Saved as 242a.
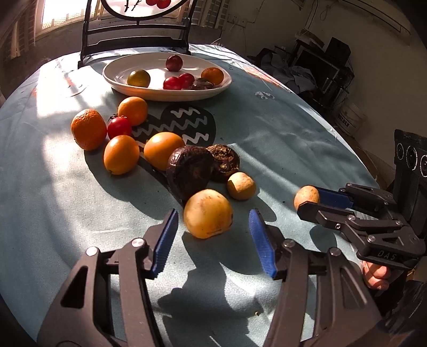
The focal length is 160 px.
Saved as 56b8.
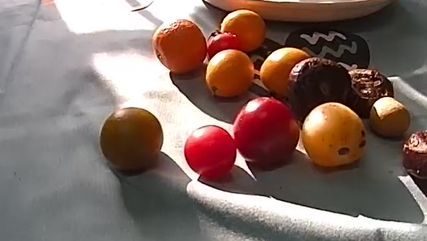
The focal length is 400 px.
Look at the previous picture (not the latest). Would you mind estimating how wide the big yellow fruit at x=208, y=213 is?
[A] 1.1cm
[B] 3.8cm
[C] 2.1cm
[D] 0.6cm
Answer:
[B]
